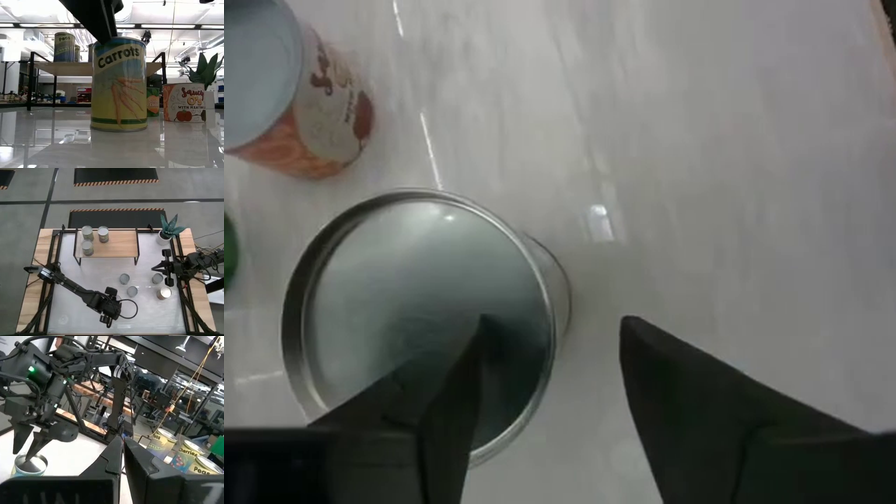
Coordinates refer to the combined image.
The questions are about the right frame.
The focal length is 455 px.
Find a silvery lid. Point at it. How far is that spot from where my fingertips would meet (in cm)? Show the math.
Where the fingertips would meet: at (553, 335), depth ≈ 11.0 cm
Silvery lid: at (414, 303), depth ≈ 10.4 cm
Forward = object depth - fingertip depth = 10.4 - 11.0 = -0.6 cm
Right of the fingertips ≈ -3.2 cm
Down from the fingertips ≈ -0.8 cm
Distance = sqrt(forward^2 + right^2 + down^2) = sqrt((-0.6)^2 + (-3.2)^2 + (-0.8)^2) = 3.4 cm
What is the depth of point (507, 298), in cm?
10.1
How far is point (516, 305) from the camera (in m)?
0.10
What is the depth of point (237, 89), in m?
0.16
